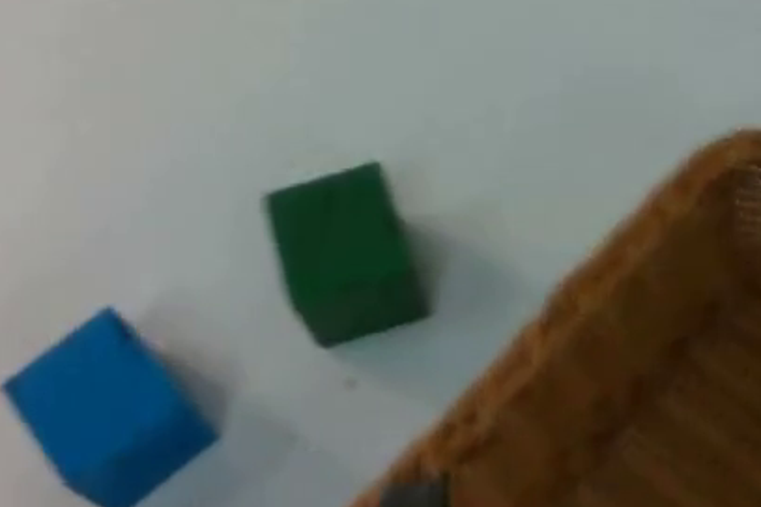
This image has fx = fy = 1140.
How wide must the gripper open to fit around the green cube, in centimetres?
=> 4.9
